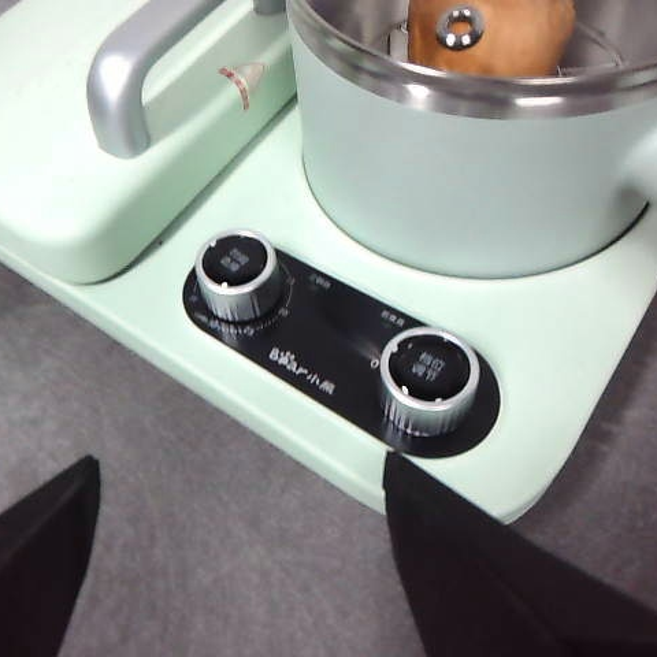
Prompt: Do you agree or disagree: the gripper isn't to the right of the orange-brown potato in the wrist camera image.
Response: agree

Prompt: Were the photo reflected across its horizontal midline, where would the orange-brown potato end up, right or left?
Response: right

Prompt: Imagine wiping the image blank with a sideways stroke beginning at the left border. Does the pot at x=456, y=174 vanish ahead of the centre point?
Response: no

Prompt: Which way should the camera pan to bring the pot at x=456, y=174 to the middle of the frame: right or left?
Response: right

